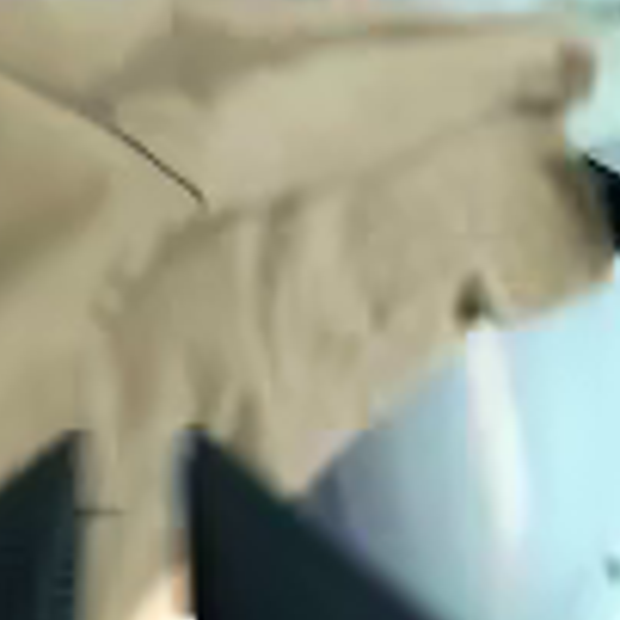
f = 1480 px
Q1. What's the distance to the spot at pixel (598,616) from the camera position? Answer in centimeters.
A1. 88.4

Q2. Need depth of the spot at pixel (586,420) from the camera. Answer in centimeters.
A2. 86.0

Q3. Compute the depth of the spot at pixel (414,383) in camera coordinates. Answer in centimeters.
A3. 61.2

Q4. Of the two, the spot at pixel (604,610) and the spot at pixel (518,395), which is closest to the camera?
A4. spot at pixel (518,395)

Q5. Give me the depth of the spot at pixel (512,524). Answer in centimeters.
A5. 74.9

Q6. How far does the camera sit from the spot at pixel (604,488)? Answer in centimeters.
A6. 89.5

